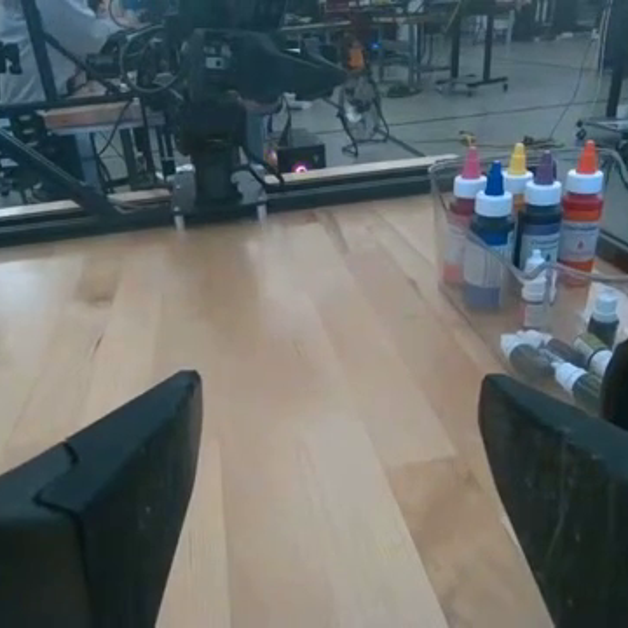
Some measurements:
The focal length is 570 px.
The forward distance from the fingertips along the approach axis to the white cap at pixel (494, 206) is 0.339 m.
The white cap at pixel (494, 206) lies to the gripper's right.
